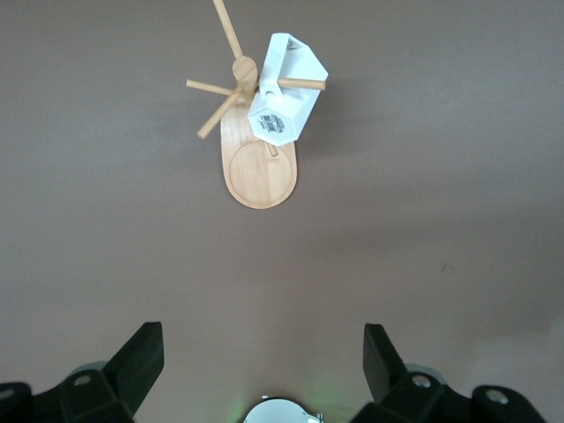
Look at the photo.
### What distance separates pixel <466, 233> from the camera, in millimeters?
693

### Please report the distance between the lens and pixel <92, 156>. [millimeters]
634

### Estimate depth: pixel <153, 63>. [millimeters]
612

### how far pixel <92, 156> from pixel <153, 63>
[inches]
8.1

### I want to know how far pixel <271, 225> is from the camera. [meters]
0.672

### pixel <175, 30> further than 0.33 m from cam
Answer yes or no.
yes

